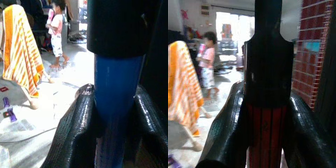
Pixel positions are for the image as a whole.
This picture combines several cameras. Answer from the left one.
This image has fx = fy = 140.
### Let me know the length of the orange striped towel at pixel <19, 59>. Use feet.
About 2.2 ft

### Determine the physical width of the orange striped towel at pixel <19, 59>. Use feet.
About 1.0 ft

